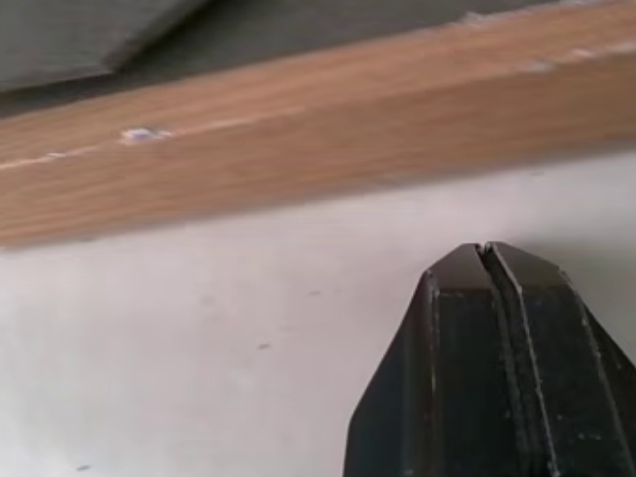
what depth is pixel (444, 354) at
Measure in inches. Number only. 2.6
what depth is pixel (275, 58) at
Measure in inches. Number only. 4.3
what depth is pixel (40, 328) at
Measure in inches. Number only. 5.6
